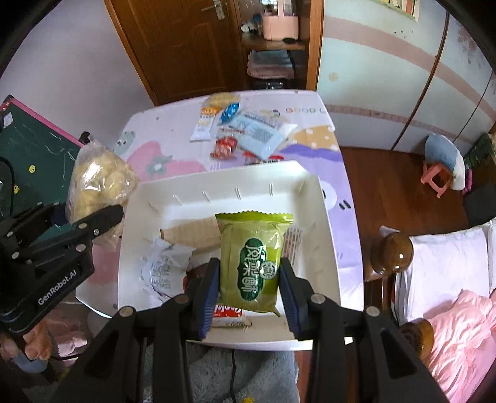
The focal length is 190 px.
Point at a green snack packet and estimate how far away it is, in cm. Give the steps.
Location: (252, 240)
Edges: (240, 308), (255, 211)
Size in pixels = √((255 − 240)² + (308 − 211)²) = 98 px
Real size ≈ 6.0 cm
Distance = focal length × real size / size in pixels = 190 × 6.0 / 98 = 11.6 cm
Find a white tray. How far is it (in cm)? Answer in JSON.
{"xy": [281, 186], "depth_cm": 33.2}
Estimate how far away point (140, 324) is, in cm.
6.1
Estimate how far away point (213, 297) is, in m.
0.093
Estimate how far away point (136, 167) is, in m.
0.435
